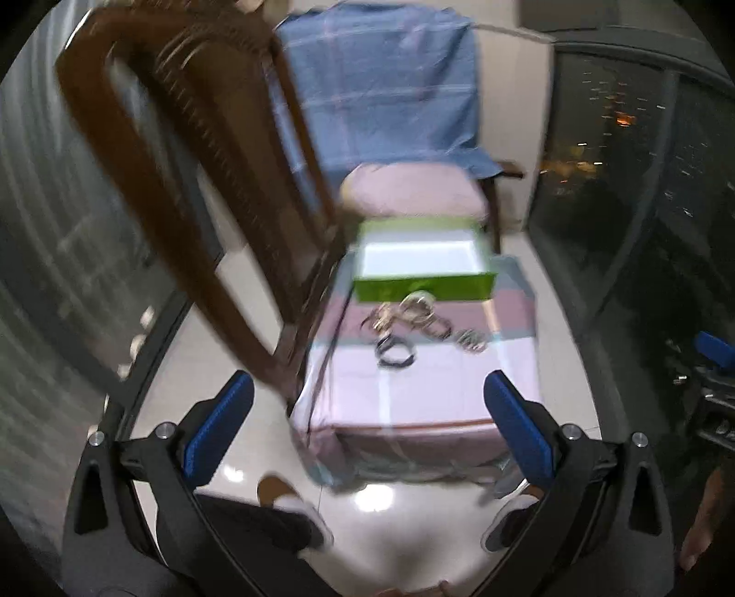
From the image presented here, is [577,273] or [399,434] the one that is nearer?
[399,434]

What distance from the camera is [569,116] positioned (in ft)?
2.663

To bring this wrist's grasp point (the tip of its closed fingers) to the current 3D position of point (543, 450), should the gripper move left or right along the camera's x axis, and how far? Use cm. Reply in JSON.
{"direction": "right", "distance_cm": 5.1}

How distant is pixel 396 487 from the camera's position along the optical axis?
62.8 cm

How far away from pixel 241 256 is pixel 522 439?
1.567 meters

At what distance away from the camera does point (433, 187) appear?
754 mm

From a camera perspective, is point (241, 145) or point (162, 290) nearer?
point (241, 145)

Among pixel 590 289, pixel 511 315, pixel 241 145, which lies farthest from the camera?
pixel 590 289

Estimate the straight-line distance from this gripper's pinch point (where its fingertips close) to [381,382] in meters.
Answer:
0.328

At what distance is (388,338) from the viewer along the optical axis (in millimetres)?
498

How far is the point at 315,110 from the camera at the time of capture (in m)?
1.029

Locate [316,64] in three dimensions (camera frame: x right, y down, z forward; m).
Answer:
(-0.213, -0.958, 0.893)

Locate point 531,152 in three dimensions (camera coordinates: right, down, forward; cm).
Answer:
(81.5, -68.6, 110.1)

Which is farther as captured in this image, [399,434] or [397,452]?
[397,452]

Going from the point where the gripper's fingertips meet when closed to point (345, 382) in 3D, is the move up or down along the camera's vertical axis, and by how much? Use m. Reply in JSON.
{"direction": "down", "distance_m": 0.114}

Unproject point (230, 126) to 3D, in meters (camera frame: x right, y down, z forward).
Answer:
(-0.165, -0.199, 0.271)

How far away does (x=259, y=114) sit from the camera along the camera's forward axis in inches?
12.95

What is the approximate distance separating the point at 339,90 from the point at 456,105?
0.505 m

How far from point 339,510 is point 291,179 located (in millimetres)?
789

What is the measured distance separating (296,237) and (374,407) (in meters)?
0.291

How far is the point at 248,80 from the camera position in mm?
291

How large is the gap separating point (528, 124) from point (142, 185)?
4.751 ft

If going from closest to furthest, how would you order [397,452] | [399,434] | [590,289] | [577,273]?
1. [399,434]
2. [397,452]
3. [590,289]
4. [577,273]

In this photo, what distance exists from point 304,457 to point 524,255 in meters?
1.363

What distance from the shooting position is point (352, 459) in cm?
47.5

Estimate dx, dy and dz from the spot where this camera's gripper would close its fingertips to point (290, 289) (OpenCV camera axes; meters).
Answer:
(-0.110, -0.037, 0.268)

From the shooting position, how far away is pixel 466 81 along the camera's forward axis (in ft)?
2.924
